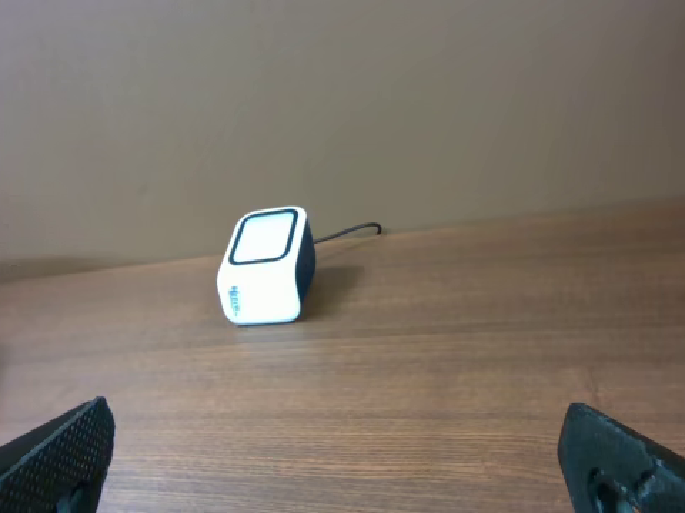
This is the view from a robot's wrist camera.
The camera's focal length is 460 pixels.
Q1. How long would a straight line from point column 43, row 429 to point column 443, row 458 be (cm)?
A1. Roughly 27.2 centimeters.

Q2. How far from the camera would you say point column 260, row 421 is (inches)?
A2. Roughly 14.4 inches.

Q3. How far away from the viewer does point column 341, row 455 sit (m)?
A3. Roughly 0.320 meters.

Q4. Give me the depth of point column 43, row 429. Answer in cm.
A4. Roughly 7.6 centimeters.

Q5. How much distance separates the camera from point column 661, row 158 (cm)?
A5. Roughly 52.5 centimeters.

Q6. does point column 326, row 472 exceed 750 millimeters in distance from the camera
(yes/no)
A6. No.

